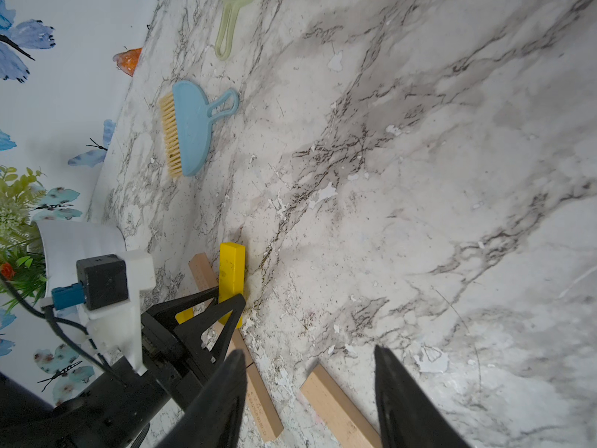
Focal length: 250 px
How far to the left or right of where the gripper is pointing is the blue plug?
Centering the tool tip on the blue plug calls for a sideways translation of 16.3 centimeters to the left.
how far forward along the gripper's axis is the blue plug relative to the finger tips
The remaining forward travel before the fingers are even with the blue plug is 6.9 centimeters.
